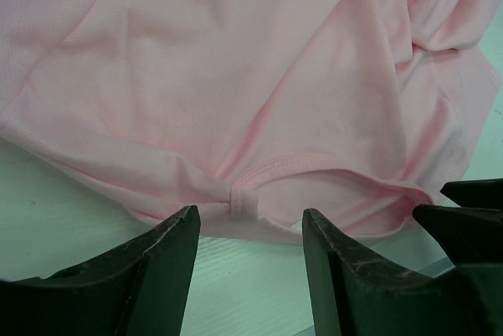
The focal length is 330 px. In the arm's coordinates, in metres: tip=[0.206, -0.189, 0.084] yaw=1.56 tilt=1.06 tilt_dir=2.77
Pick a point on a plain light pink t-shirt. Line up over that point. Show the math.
Plain light pink t-shirt: at (252, 98)
Spot straight below the gripper: (201, 210)
Gap right in the image ≈ 0.037 m
Gap up in the image ≈ 0.076 m
Image right, in the arm's axes = (cos(yaw), sin(yaw)) = (cos(1.56), sin(1.56)) = (0.011, 1.000)
Image up, in the arm's axes = (-sin(yaw), cos(yaw)) = (-1.000, 0.011)
Move = gap right × image right + gap up × image up = 0.037 × (0.011, 1.000) + 0.076 × (-1.000, 0.011) = (-0.076, 0.038) m
New position = tip + move = (0.206, -0.189) + (-0.076, 0.038) = (0.130, -0.151) m
Length of the move = √((-0.076)² + 0.038²) = 0.085 m
Already lined up (within 0.02 m)? 0.085 ≥ 0.02, so no
